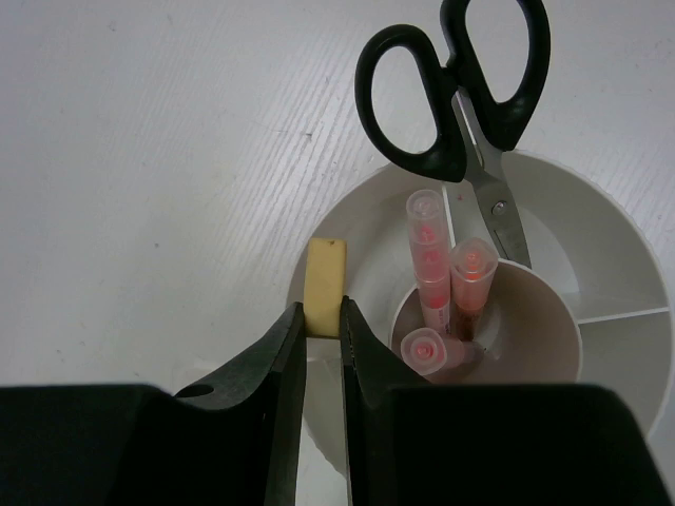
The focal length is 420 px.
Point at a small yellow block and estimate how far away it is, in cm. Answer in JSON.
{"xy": [325, 288], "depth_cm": 14.0}
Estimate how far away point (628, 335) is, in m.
0.156
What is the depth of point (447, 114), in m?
0.140
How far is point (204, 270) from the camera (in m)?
0.276
